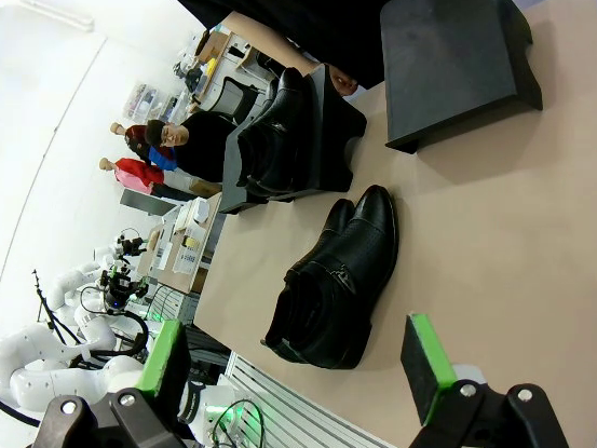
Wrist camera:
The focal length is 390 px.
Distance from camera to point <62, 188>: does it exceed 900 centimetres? nope
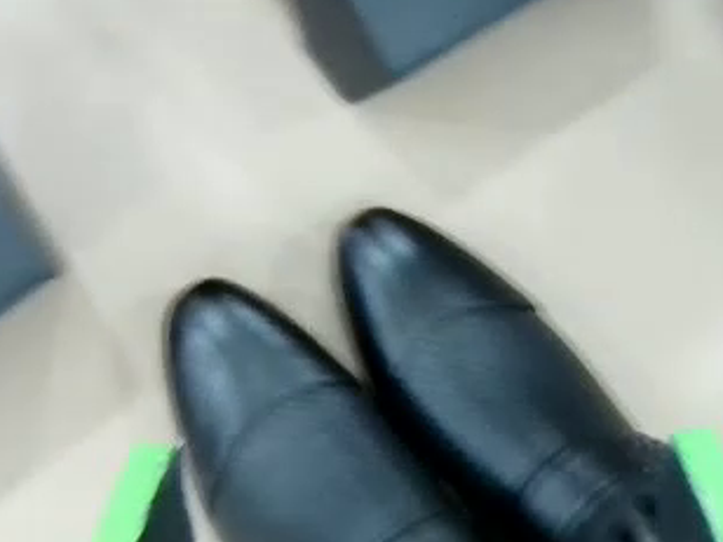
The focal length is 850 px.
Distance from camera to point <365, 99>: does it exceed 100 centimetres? nope
